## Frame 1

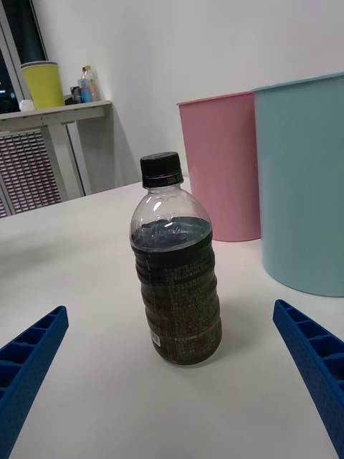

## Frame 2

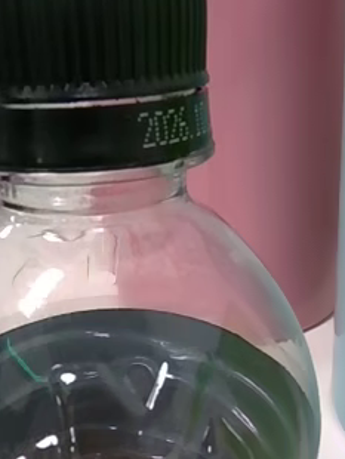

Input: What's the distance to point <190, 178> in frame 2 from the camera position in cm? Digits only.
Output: 30.7
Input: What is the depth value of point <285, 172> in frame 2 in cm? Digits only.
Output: 30.6
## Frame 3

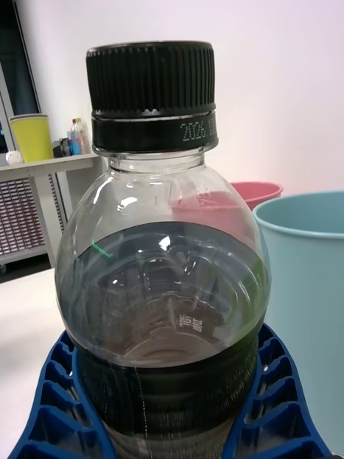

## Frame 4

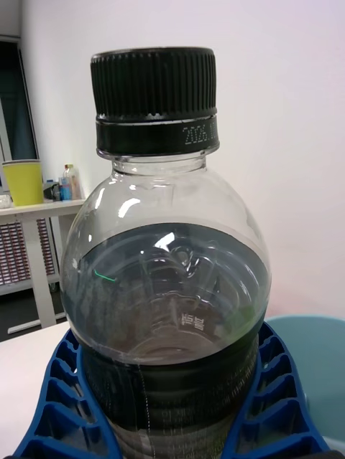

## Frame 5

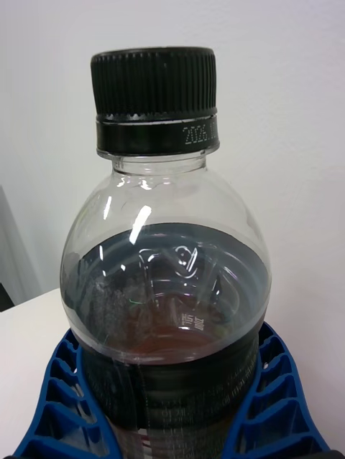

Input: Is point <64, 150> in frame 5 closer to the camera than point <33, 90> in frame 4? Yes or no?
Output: Yes
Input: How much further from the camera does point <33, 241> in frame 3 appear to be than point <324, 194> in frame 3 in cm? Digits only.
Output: 294.1
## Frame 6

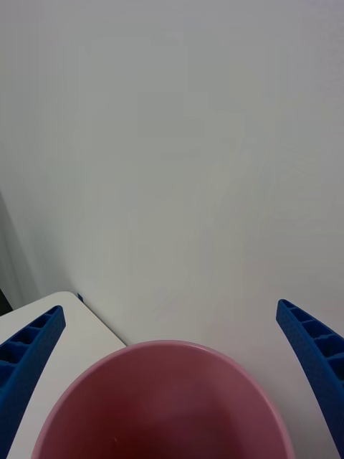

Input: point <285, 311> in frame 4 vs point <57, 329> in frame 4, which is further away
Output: point <57, 329> in frame 4
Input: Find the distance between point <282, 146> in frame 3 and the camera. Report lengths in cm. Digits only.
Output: 50.2
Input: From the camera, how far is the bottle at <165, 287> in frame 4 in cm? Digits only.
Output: 7.8
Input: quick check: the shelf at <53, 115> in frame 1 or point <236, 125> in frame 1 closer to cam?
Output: point <236, 125> in frame 1
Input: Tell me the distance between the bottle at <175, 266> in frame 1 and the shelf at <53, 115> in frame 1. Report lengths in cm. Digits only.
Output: 147.8
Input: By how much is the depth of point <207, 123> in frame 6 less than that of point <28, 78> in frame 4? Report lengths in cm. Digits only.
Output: 249.4
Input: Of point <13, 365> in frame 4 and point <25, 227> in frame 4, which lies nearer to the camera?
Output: point <13, 365> in frame 4
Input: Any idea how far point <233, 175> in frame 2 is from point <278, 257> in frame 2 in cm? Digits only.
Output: 5.4
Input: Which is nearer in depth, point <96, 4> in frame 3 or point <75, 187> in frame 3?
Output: point <96, 4> in frame 3
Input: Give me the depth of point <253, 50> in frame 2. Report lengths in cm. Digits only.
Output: 28.2
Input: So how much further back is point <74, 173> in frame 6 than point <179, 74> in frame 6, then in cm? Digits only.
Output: 25.0
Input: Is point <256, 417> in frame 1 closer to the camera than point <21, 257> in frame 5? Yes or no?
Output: Yes
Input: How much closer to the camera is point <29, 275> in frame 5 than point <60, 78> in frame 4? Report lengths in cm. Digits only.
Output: 45.7
